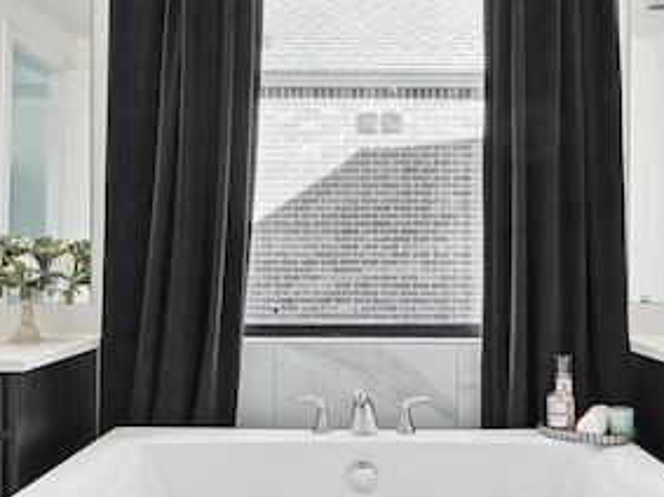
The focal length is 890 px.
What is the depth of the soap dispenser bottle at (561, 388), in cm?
250.4
